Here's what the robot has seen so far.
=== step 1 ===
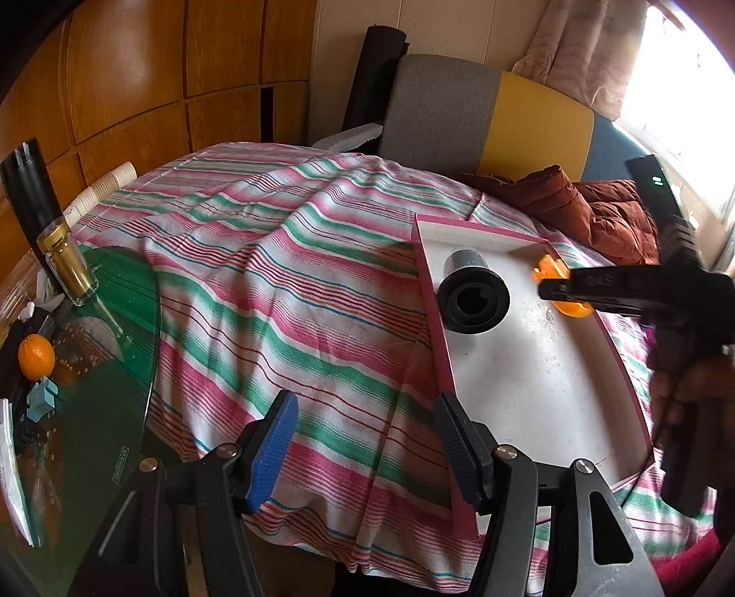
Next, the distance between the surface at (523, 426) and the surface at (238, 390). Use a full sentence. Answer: The direct distance between the surface at (523, 426) and the surface at (238, 390) works out to 20 cm.
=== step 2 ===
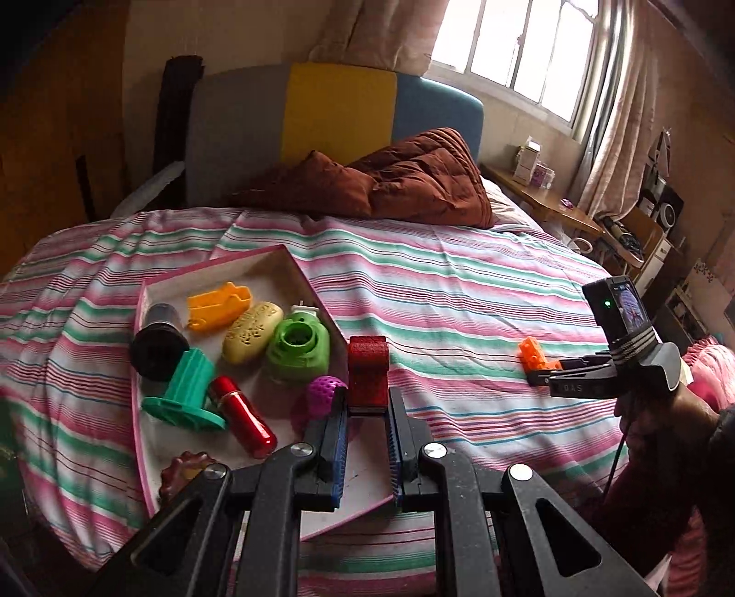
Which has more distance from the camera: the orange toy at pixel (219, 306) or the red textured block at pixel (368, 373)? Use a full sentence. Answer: Between the red textured block at pixel (368, 373) and the orange toy at pixel (219, 306), the object deeper in the scene is the orange toy.
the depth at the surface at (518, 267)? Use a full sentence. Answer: The surface at (518, 267) lies at roughly 48 cm from the camera.
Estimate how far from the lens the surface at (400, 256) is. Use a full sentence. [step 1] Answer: The surface at (400, 256) sits 29 cm from the camera.
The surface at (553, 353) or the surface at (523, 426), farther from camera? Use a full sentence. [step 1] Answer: In terms of distance to the camera, between the surface at (553, 353) and the surface at (523, 426) the larger belongs to the surface at (553, 353).
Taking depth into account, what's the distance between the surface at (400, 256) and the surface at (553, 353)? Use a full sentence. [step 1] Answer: The actual distance between the surface at (400, 256) and the surface at (553, 353) is close to 18 cm.
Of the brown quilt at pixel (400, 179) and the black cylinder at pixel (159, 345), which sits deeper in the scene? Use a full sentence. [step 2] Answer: When the brown quilt at pixel (400, 179) and the black cylinder at pixel (159, 345) are compared by camera distance, the farther is the brown quilt.
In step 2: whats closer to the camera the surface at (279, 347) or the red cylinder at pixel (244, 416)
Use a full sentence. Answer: Of the red cylinder at pixel (244, 416) and the surface at (279, 347), the one nearer the lens is the red cylinder at pixel (244, 416).
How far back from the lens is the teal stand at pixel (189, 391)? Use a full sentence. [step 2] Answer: The teal stand at pixel (189, 391) sits 18 cm from the camera.
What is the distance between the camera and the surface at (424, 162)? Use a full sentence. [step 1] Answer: Along the camera's viewing axis, the surface at (424, 162) is 91 cm out.
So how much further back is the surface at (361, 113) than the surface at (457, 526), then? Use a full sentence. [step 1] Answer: The depth of the surface at (361, 113) exceeds that of the surface at (457, 526) by 80 cm.
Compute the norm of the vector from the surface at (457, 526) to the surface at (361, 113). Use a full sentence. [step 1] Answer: The vector from the surface at (457, 526) to the surface at (361, 113) has a length of 125 cm.
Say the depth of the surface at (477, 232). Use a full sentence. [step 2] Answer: Relative to the camera, the surface at (477, 232) sits at a depth of 55 cm.
